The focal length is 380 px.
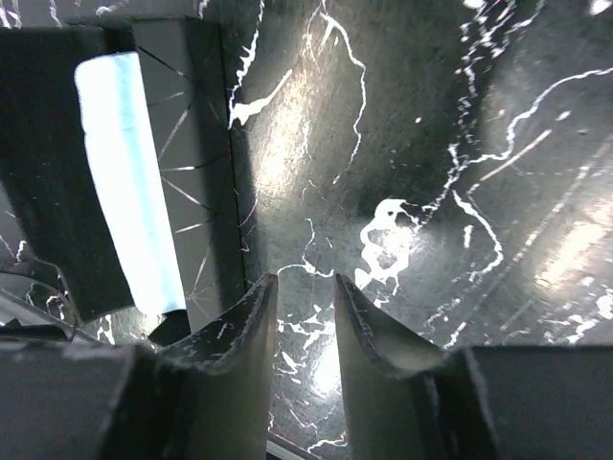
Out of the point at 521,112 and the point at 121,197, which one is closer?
the point at 521,112

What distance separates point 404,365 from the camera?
0.066m

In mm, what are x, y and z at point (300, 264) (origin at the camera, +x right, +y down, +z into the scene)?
(-5, 16, 196)

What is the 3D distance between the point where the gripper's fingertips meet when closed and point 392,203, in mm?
53

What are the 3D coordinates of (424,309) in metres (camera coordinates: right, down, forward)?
(0.057, 0.037, 0.186)

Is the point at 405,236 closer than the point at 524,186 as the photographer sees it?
No

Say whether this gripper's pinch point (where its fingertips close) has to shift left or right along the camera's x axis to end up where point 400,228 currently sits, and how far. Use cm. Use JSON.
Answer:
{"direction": "right", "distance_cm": 4.3}

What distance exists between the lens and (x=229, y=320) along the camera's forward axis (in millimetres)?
98

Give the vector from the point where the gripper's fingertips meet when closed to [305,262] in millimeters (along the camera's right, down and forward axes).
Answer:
(-1, -5, 45)

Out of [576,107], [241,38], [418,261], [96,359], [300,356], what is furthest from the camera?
[300,356]

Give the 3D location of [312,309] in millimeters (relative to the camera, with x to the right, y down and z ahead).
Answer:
(1, 41, 207)

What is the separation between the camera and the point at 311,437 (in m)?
0.258

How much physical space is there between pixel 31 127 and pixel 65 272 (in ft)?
0.253

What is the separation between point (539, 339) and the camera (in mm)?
174

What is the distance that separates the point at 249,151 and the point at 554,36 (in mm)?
125

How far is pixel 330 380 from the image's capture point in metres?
0.228

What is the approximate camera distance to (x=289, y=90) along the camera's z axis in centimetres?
15.8

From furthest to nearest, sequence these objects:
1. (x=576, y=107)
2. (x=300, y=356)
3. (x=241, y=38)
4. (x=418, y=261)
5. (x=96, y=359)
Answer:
(x=300, y=356) > (x=418, y=261) > (x=241, y=38) > (x=576, y=107) > (x=96, y=359)

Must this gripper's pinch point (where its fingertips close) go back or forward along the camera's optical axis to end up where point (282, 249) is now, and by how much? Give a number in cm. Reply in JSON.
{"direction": "forward", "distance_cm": 4.7}

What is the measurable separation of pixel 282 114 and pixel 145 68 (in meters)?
0.056

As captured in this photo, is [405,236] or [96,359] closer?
[96,359]

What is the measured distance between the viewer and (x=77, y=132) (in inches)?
7.19

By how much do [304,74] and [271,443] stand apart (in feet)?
0.832

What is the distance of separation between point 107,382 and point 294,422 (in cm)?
25.3

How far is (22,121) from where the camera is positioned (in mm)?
172

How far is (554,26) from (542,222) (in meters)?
0.071

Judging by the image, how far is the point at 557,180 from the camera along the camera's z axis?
14.3cm
